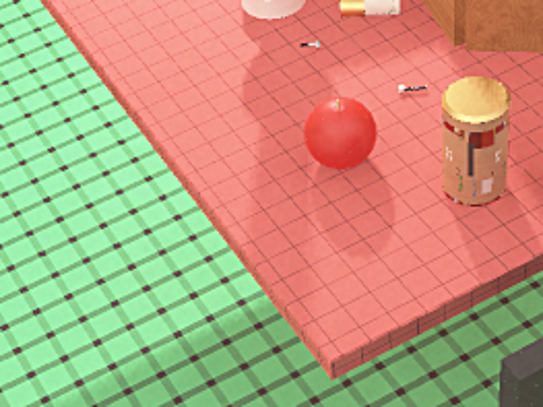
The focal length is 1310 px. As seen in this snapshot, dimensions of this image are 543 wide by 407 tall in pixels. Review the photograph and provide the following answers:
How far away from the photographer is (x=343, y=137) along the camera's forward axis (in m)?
1.346

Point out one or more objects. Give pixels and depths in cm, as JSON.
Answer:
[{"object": "battery", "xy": [370, 7], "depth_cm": 155.8}, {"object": "can", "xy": [475, 141], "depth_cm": 126.9}]

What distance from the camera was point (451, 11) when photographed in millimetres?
1487

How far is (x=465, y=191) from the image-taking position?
51.96 inches

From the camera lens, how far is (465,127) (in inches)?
49.58
